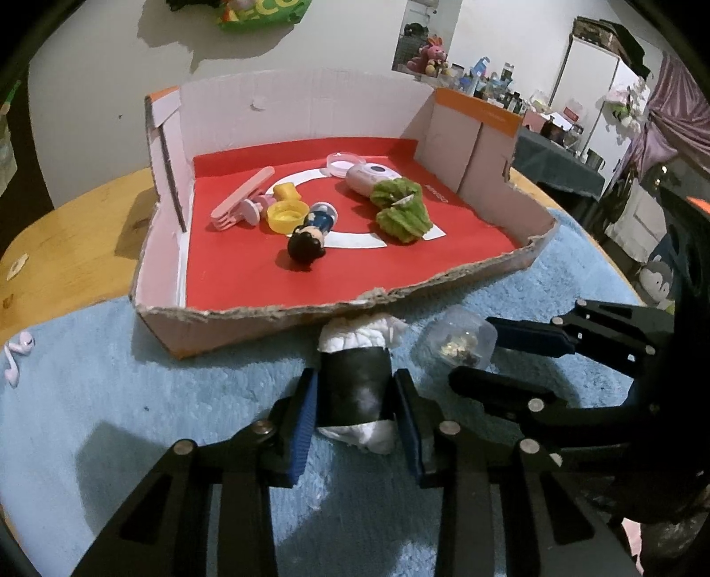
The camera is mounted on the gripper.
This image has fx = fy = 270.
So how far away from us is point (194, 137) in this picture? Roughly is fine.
The depth is 185 mm.
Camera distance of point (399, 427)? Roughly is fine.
99 mm, roughly.
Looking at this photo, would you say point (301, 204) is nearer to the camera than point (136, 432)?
No.
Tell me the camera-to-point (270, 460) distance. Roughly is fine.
68 mm, roughly.
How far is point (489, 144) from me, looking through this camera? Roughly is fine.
I'd estimate 206 mm.
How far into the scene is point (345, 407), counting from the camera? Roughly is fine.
That's 104 mm.
